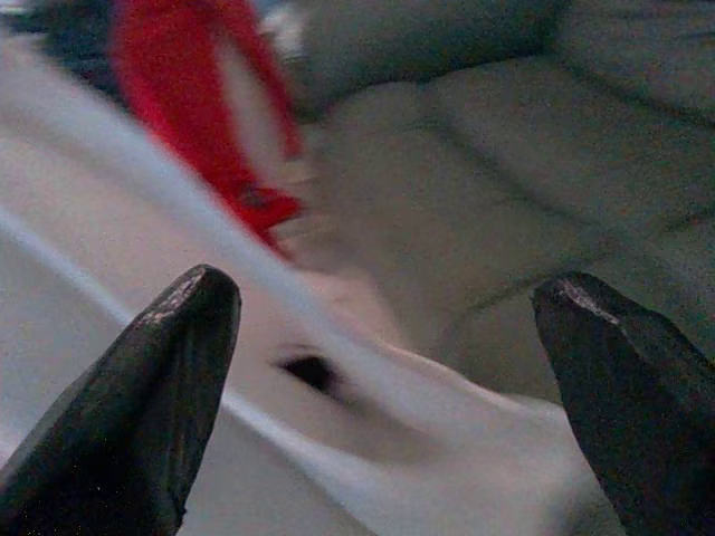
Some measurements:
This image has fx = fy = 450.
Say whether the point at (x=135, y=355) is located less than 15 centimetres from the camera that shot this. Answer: Yes
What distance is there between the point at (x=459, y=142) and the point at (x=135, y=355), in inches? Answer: Close to 28.5 inches.
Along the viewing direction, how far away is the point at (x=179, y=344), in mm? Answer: 71 millimetres, roughly.
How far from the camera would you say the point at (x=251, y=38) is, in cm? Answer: Its depth is about 81.8 centimetres.
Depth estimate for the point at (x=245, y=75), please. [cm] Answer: It's about 80.0 centimetres away.
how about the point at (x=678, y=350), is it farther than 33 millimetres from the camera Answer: Yes
